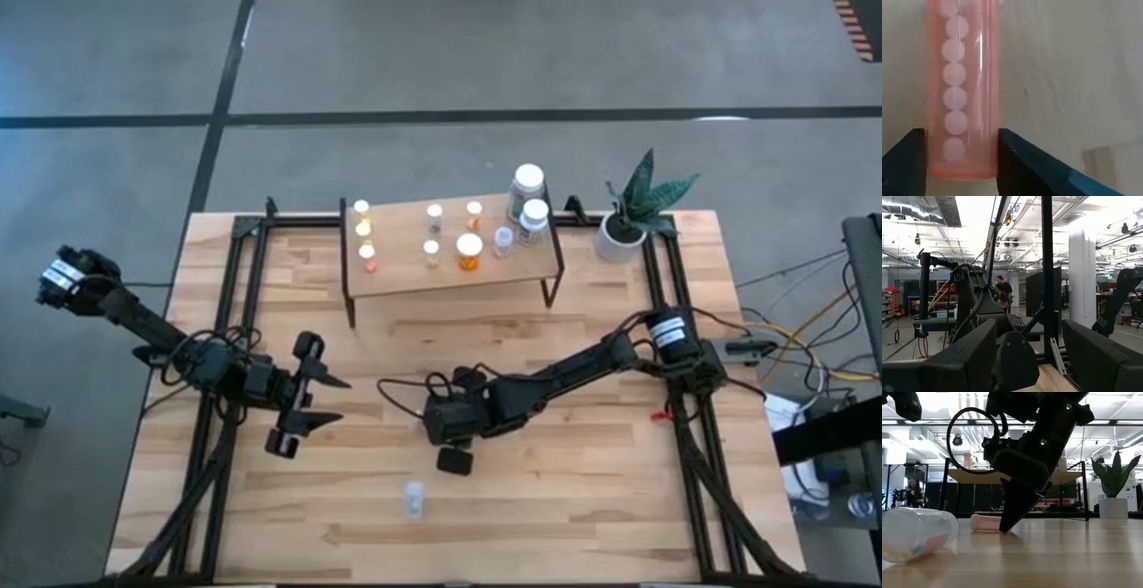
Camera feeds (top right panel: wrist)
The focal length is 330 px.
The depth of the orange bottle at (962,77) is 9.3 cm.
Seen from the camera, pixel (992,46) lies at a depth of 9.8 cm.
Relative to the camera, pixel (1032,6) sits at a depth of 11.9 cm.
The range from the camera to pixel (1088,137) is 12.1 cm.
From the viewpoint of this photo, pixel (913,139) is 9.1 cm away.
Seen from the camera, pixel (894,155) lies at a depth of 7.8 cm.
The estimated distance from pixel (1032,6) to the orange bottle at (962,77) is 4.3 cm.
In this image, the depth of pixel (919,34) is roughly 10.7 cm.
